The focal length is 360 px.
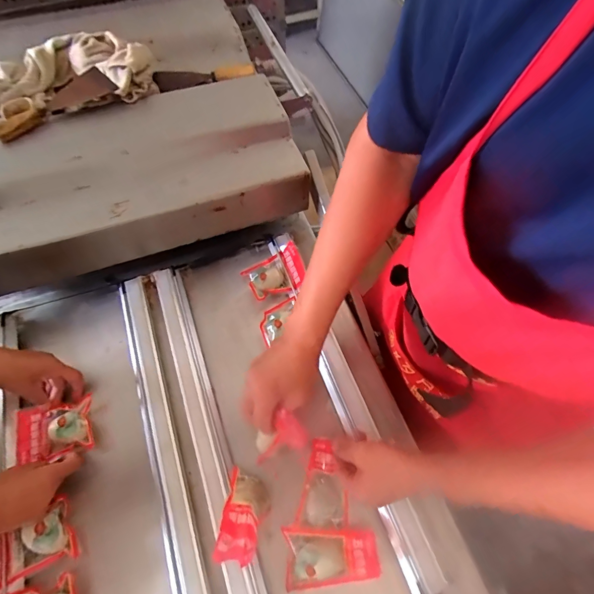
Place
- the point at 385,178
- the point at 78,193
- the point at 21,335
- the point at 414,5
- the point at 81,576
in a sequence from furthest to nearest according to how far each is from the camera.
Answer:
the point at 21,335 > the point at 78,193 > the point at 81,576 > the point at 385,178 > the point at 414,5

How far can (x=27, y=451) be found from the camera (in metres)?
0.531

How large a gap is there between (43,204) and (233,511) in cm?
53.5

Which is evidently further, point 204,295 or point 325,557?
point 204,295

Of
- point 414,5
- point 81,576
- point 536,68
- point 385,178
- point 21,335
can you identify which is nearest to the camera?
point 536,68

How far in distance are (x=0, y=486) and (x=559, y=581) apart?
1135 mm

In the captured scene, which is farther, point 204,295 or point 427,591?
point 204,295

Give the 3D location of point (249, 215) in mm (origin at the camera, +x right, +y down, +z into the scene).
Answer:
(-87, -149, 659)

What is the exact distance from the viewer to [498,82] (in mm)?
206

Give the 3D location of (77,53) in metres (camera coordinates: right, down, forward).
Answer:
(-0.405, -0.451, 0.664)

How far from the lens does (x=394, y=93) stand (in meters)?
0.320

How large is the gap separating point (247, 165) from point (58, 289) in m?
0.418

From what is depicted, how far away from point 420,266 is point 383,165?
11.6 centimetres

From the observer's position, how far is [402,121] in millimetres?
329

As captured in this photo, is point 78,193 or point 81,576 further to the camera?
point 78,193

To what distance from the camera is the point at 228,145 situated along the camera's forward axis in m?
0.632

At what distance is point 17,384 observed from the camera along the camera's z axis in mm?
527

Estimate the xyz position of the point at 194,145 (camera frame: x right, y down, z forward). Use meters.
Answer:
(-0.180, -0.266, 0.630)

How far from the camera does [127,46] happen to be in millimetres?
639

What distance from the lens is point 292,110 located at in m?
0.678

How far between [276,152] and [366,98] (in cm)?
198.2

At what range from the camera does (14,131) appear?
58.9 cm

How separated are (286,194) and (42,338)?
0.517 m
